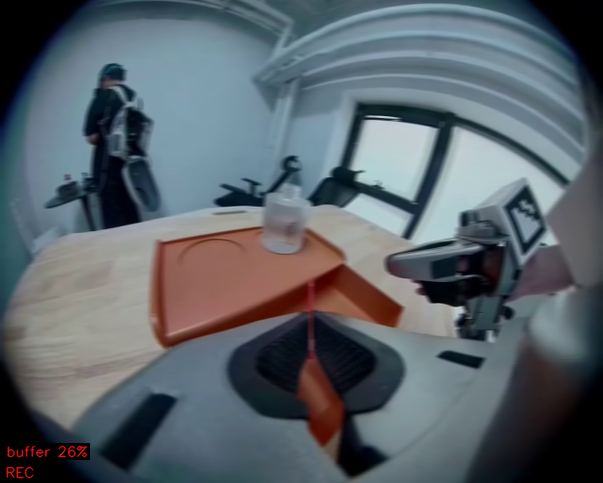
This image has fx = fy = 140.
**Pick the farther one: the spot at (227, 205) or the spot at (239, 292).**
the spot at (227, 205)

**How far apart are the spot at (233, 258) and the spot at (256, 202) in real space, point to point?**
1293 millimetres

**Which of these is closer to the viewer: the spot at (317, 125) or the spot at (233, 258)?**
the spot at (233, 258)

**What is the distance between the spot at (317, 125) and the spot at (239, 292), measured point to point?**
1676 millimetres

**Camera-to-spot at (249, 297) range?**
124 millimetres

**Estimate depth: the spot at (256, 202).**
1330 millimetres

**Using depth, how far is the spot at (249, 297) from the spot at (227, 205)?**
1437 millimetres

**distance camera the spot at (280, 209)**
167 millimetres

